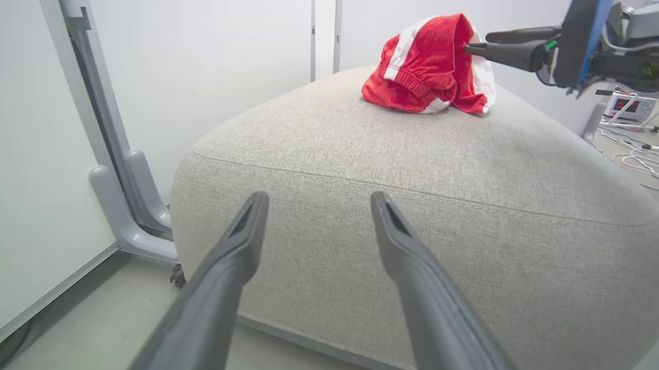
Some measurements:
In this image, the depth of point (64,216) is roughly forty-three centimetres.
In this image, the depth of point (140,50) is roughly fifty-one centimetres.
In this image, the depth of point (167,195) is roughly sixty-five centimetres.
In this image, the depth of point (466,109) is roughly thirty-five centimetres.
In this image, the depth of point (345,64) is roughly one hundred thirty-eight centimetres.
